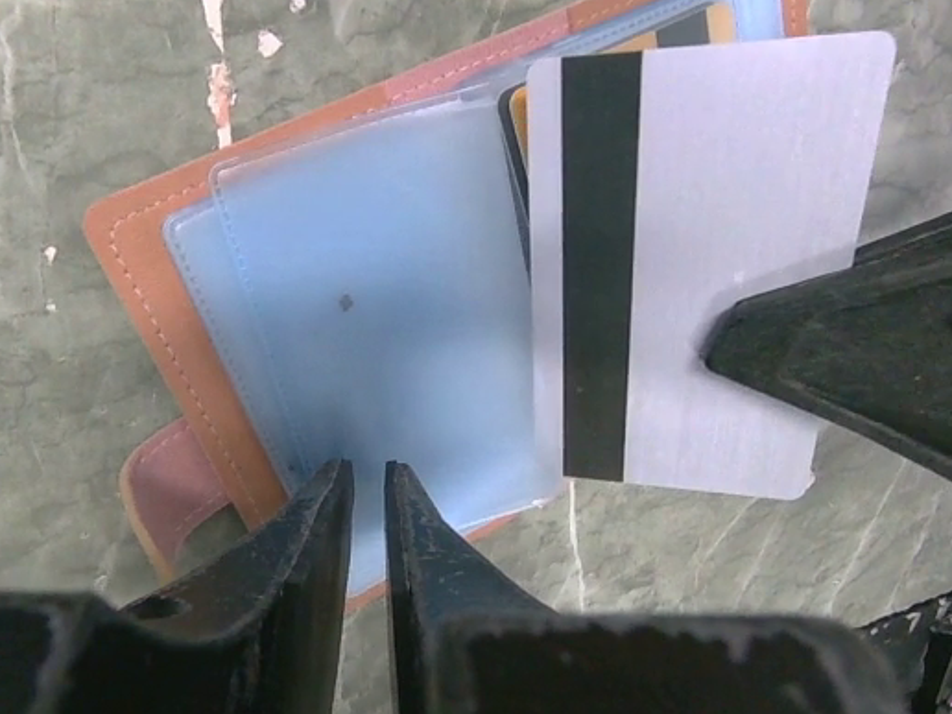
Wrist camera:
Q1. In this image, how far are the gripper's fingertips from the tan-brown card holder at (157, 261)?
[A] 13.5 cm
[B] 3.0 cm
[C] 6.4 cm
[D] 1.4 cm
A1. [C]

